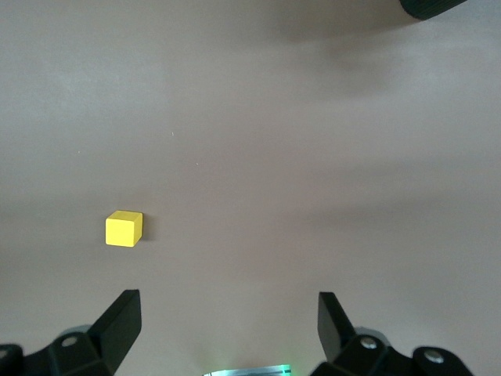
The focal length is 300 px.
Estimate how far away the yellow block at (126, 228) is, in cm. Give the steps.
Actual size ≈ 6.1 cm
Edges: (106, 228), (142, 228)
Size in the image = 142 - 106 = 36 px
Distance = focal length × actual size / size in the image = 300 × 6.1 / 36 = 50.8 cm
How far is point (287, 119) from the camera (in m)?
0.540
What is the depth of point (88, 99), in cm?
52.3
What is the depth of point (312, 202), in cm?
57.9
